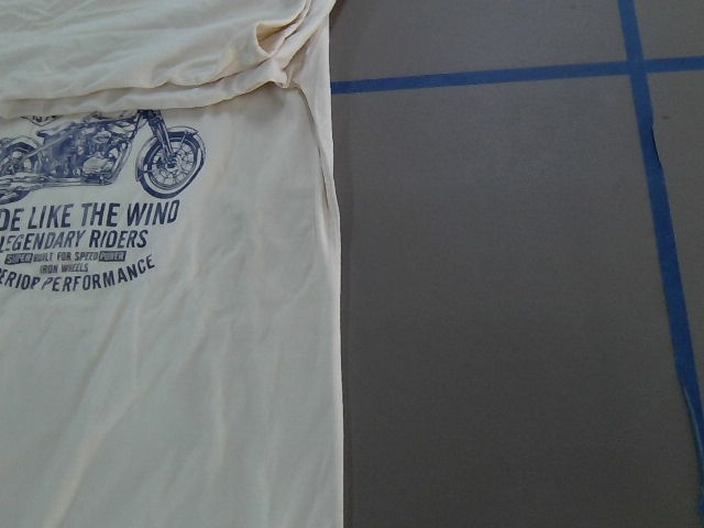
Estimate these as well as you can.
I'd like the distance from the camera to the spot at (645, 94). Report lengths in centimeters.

Roughly 31.7 cm.

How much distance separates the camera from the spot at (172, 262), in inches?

Roughly 12.8 in.

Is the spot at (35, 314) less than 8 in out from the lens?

No.

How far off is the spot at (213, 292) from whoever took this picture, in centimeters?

Roughly 31.8 cm.

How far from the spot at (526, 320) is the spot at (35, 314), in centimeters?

Roughly 30.0 cm.

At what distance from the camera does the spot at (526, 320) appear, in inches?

Roughly 11.2 in.

